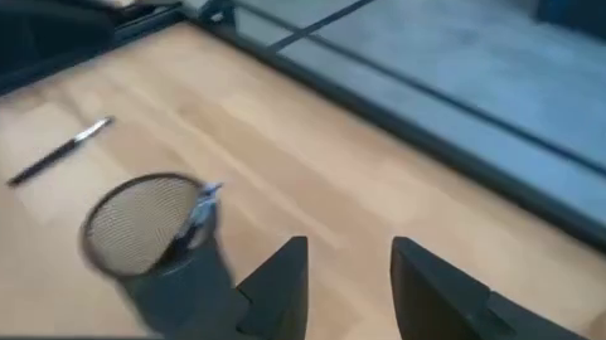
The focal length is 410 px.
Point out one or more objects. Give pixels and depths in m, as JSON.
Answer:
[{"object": "brush", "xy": [203, 205], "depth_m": 0.287}]

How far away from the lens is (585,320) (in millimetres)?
327

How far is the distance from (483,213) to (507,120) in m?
1.800

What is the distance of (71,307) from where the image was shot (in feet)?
1.143

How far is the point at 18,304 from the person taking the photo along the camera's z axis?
0.352m

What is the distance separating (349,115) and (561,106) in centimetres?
200.7

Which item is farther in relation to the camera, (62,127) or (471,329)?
(62,127)

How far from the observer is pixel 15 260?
38.5 centimetres

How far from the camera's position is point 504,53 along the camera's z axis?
2.428m

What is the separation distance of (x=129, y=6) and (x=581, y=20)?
111.55 inches

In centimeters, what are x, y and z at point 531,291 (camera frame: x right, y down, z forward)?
(20.1, 10.7, 34.7)

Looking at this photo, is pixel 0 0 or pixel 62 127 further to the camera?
pixel 62 127

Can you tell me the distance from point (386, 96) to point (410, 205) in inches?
71.35

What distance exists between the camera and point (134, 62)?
632mm

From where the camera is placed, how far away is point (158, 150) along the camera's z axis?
0.487m

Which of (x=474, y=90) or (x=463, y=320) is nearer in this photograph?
(x=463, y=320)

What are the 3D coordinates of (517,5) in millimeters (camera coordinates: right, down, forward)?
(1509, -1154, 2862)

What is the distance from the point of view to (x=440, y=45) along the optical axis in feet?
8.201
